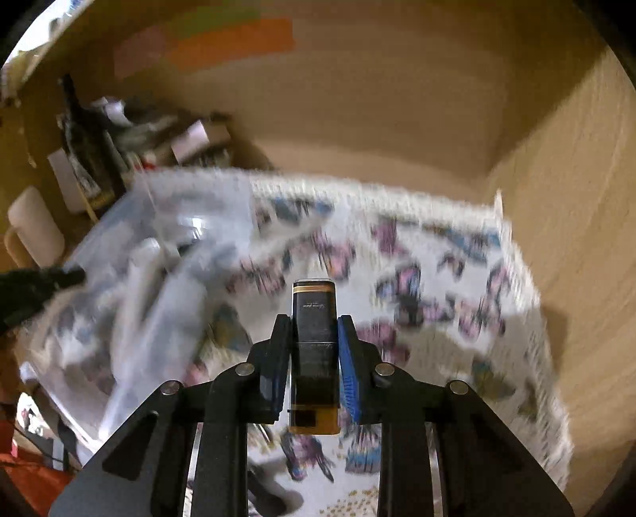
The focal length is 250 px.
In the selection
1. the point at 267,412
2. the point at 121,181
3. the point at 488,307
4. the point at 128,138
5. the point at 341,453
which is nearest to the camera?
the point at 267,412

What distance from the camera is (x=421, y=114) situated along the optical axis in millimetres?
277

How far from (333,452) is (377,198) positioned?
0.942ft

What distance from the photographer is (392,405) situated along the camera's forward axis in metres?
0.058

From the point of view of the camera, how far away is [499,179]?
0.864 feet

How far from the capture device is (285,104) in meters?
0.313

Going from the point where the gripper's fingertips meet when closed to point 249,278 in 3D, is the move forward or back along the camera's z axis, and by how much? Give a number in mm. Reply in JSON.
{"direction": "forward", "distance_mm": 111}

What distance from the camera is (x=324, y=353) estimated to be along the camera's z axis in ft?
0.349

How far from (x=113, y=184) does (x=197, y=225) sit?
19.1 cm

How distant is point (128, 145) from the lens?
268mm

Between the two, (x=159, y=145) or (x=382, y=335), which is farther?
(x=159, y=145)

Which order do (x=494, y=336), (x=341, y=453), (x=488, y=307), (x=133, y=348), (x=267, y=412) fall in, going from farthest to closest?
(x=488, y=307) → (x=494, y=336) → (x=133, y=348) → (x=341, y=453) → (x=267, y=412)

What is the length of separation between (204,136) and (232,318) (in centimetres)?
26.7

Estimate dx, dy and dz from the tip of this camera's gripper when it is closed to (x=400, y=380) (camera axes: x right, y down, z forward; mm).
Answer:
(27, 0, -61)

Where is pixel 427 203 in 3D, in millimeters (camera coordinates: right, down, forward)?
(154, -80, 295)

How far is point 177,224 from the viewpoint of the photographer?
298 millimetres

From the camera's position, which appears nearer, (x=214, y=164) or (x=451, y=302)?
(x=451, y=302)

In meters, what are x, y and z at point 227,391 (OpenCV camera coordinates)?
(-0.025, 0.038, 0.064)

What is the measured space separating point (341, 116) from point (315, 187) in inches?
4.75

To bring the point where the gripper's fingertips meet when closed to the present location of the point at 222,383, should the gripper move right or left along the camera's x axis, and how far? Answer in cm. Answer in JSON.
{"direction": "left", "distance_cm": 2.9}

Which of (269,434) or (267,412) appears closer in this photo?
(267,412)

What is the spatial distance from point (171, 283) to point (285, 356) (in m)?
0.154

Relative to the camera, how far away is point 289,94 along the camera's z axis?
0.982ft

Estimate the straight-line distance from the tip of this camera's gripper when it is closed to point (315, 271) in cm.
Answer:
12.2

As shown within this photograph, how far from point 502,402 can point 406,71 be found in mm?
394

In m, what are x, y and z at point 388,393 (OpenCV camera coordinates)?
(0.023, 0.039, 0.065)

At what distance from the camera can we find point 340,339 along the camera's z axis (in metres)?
0.102
